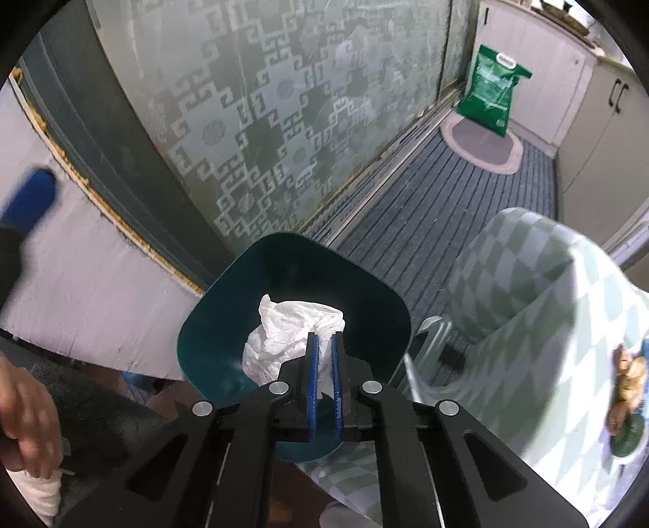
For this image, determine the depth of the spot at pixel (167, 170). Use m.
0.191 m
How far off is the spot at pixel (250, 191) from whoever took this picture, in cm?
31.3 cm
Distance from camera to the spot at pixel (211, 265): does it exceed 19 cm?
Yes
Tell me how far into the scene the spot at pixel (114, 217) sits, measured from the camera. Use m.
0.146 m
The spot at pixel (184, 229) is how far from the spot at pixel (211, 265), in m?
0.077 m
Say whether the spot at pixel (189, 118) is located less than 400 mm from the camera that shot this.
Yes
